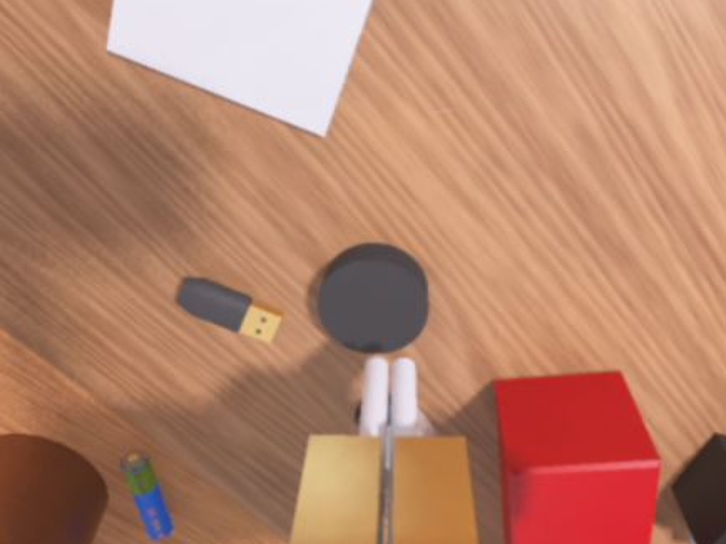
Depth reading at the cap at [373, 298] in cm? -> Roughly 19.4 centimeters
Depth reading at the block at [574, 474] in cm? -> Roughly 17.9 centimeters
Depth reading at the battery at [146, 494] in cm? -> Roughly 25.4 centimeters
